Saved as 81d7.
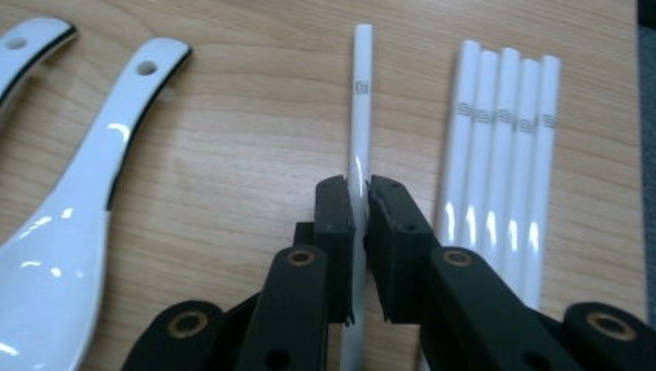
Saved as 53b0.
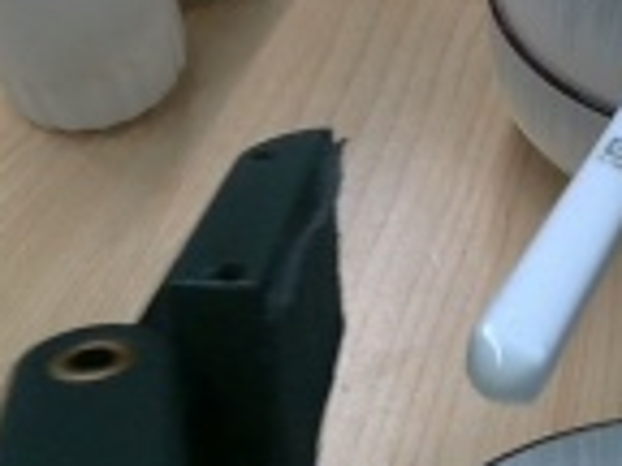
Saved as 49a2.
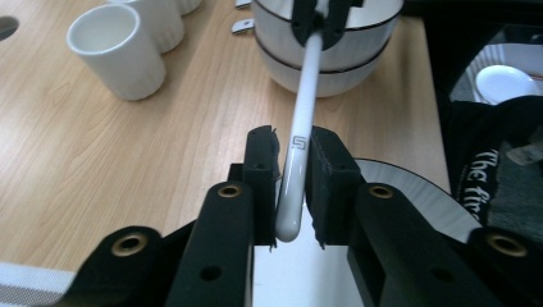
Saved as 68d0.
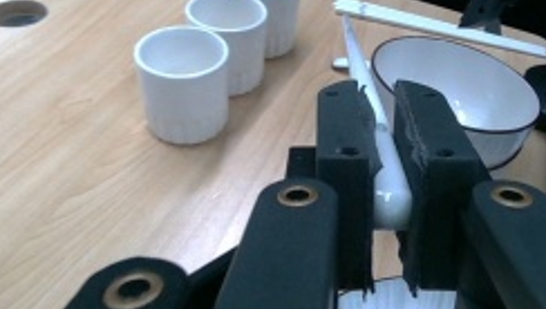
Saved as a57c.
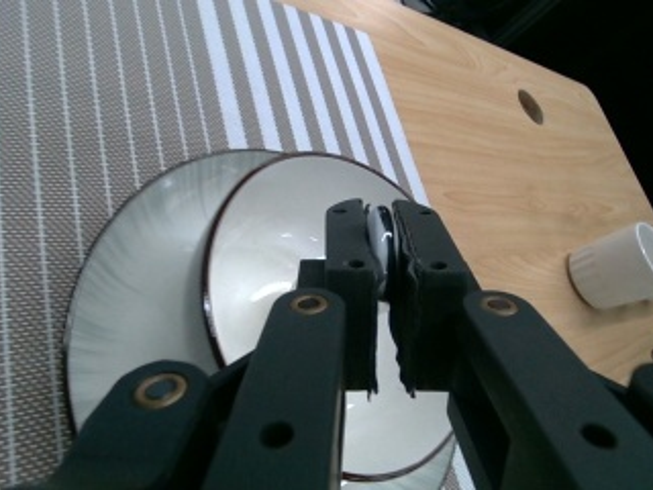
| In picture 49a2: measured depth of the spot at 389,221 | 6.4 centimetres |
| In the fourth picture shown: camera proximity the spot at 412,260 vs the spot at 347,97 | the spot at 412,260 |
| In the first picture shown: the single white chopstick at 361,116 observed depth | 12.2 centimetres |
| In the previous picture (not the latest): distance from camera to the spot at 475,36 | 51.2 centimetres |
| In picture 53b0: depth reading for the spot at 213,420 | 8.2 centimetres |
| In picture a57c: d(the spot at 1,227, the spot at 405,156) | 24.8 centimetres |
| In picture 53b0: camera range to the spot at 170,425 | 6.9 centimetres |
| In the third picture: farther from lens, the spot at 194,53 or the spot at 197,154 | the spot at 194,53 |
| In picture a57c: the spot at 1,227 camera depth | 17.0 centimetres |
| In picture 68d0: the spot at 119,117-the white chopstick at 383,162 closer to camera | the white chopstick at 383,162 |
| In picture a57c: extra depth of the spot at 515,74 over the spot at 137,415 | 46.6 centimetres |
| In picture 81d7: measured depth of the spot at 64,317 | 8.9 centimetres |
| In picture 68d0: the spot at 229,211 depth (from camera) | 33.4 centimetres |
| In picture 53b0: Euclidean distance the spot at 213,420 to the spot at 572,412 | 18.0 centimetres |
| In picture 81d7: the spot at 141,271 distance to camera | 10.6 centimetres |
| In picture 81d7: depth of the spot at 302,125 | 12.4 centimetres |
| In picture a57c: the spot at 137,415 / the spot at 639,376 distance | 6.7 centimetres |
